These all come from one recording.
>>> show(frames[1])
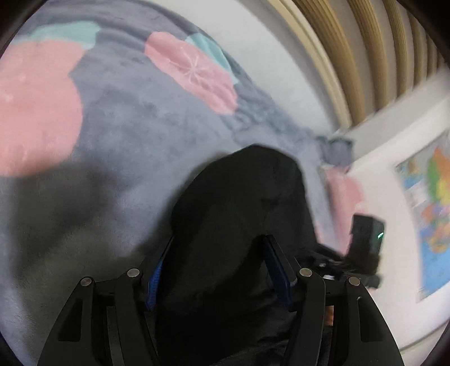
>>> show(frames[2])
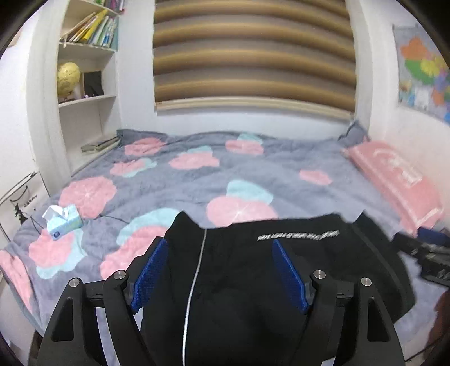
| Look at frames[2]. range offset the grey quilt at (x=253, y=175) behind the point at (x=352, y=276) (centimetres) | 48.8 |
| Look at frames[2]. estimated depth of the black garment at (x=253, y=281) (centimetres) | 23.6 |
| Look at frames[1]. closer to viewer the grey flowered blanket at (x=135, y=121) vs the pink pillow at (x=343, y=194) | grey flowered blanket |
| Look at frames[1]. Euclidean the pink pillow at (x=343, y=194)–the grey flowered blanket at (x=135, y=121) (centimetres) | 76.8 |
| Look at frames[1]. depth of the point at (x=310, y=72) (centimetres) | 44.2 |
